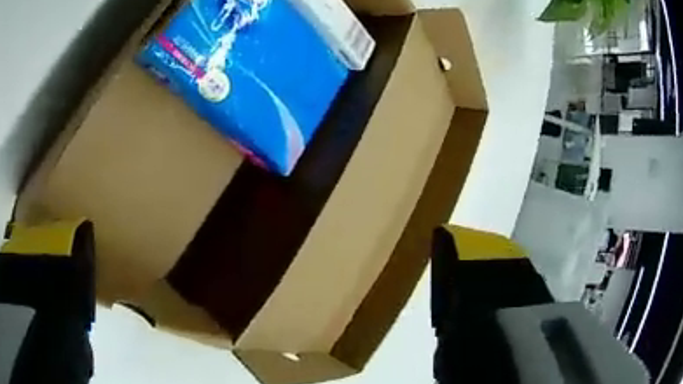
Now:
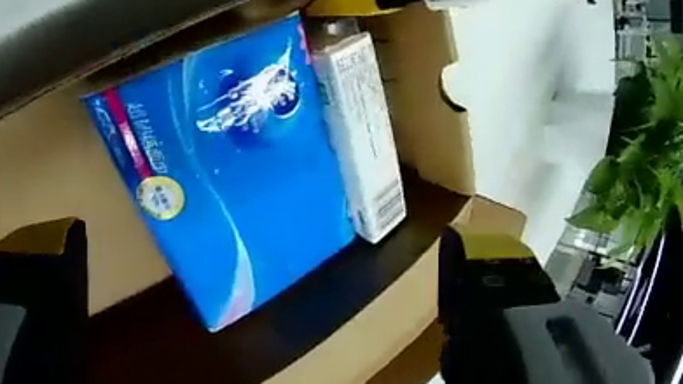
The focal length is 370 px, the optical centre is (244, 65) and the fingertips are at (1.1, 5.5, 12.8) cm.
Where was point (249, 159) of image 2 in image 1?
[256, 40]
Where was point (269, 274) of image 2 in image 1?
[305, 114]
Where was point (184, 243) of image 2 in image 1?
[241, 112]
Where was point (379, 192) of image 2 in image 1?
[347, 32]
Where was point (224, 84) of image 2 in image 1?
[219, 3]
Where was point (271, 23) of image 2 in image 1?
out of view
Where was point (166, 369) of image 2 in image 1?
[274, 219]
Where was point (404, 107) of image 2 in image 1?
out of view
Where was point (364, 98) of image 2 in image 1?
out of view
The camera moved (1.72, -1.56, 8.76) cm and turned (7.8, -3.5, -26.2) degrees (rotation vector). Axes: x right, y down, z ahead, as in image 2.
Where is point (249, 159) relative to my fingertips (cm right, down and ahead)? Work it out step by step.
In image 1: (256, 40)
Lens distortion: small
With the camera's turn undone = (256, 40) rotated by (-7.8, 3.5, 26.2) degrees = (276, 102)
Disparity in y = 102 - 159 = -57 px
Pixels from centre = 102 - 65 = 37 px
Depth = (focal length * move down - pixels from centre * move ahead) / disparity = (370 * (-1.56) - 37 * 8.76) / (-57) = (-577.2 - 324.12) / (-57) = -901.32 / (-57) = 15.8 cm
Right of the camera = (x - centre x) * depth / focal length = (249 - 244) * 15.8 / 370 = 0.2 cm
Down from the camera = (y - centre y) * depth / focal length = (159 - 65) * 15.8 / 370 = 4.0 cm
From the fingertips = (right, down, depth) - fingertips = (0.2, 4.0, 15.8) - (1.1, 5.5, 12.8) = (-0.9, -1.5, 3.0) cm
Between the fingers? no
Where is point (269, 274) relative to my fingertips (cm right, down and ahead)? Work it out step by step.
In image 1: (305, 114)
Lens distortion: too large to triangulate
Depth ≈ 15.9 cm
Right of the camera ≈ 1.2 cm
Down from the camera ≈ 10.2 cm
From the fingertips = (right, down, depth) - fingertips = (1.2, 10.2, 15.9) - (1.1, 5.5, 12.8) = (0.1, 4.7, 3.1) cm
Between the fingers? no
